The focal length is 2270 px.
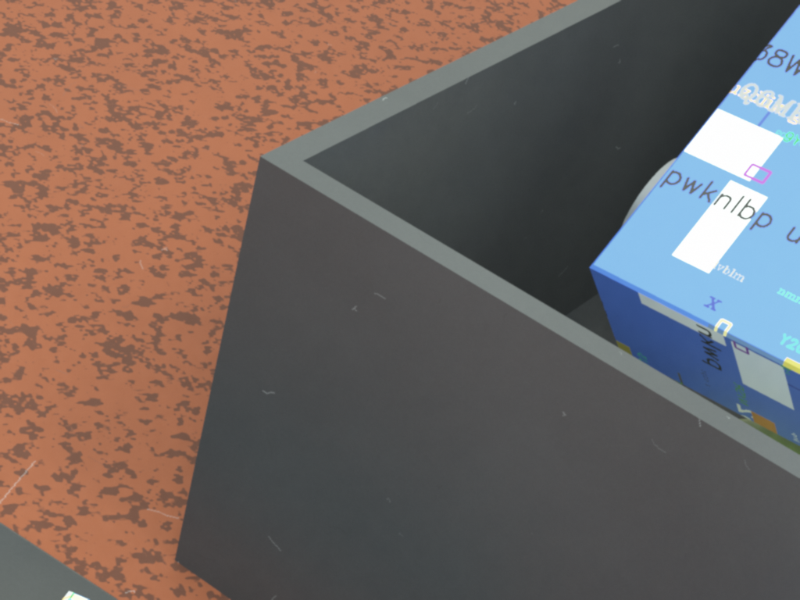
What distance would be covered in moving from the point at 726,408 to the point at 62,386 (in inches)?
7.64

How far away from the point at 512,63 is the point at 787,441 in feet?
0.38

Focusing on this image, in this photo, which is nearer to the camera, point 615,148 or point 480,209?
point 480,209

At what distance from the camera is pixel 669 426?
1.503ft

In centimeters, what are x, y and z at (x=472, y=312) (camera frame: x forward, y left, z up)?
(47.8, -1.5, -0.3)

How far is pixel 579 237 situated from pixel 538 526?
18.8 centimetres

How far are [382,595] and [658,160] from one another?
211 millimetres

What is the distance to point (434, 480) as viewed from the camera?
0.50m

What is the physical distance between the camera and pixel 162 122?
73.4cm

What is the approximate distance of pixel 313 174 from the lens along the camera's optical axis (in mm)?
497

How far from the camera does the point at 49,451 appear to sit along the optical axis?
58.9cm

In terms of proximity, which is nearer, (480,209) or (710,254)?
(710,254)

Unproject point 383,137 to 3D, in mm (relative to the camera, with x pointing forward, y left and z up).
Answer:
(527, 4, 38)

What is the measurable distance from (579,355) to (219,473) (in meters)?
0.12

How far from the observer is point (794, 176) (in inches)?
20.55

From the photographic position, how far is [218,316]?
65.3cm

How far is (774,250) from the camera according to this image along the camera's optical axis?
51.2 centimetres

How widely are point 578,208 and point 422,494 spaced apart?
0.549 ft

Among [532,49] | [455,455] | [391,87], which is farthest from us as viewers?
[391,87]

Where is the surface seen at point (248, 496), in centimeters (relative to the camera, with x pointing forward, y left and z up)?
(54.1, 3.6, -4.7)

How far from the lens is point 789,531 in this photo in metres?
0.45

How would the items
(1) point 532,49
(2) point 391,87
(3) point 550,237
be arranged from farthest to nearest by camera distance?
(2) point 391,87
(3) point 550,237
(1) point 532,49
